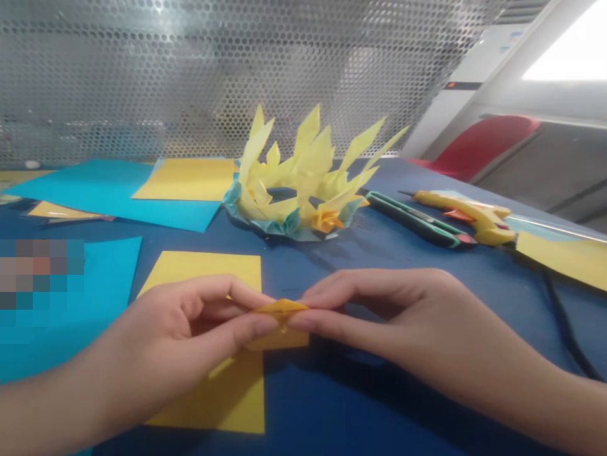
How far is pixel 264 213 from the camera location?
224 mm

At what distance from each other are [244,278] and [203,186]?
0.223 metres

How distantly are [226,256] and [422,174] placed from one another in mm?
497

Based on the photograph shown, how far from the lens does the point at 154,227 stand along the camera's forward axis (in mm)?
205

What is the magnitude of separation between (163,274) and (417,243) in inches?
11.18

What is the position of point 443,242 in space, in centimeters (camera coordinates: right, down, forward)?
(14.8, 2.2, 28.8)

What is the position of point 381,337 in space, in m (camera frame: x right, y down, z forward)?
(0.036, 0.072, 0.117)

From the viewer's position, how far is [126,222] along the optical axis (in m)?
0.198

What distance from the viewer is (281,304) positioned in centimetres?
11.3

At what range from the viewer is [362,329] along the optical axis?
119 millimetres

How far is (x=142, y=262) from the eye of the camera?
0.159 metres

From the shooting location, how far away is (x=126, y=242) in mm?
172

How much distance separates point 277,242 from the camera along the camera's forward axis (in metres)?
0.235

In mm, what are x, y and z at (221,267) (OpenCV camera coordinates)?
(-79, 52, 183)

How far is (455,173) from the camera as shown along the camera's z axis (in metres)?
2.072

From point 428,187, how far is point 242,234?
1.240ft
